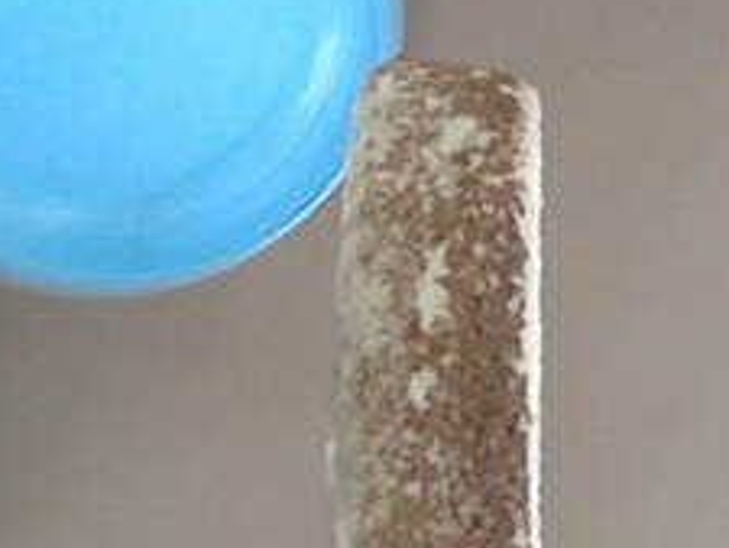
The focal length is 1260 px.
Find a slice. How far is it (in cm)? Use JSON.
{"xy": [432, 455], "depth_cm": 12.0}
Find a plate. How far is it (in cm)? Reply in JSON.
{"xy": [102, 1], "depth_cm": 45.8}
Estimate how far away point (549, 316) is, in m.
0.61
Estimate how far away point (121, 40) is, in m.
0.47
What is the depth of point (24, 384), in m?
0.52
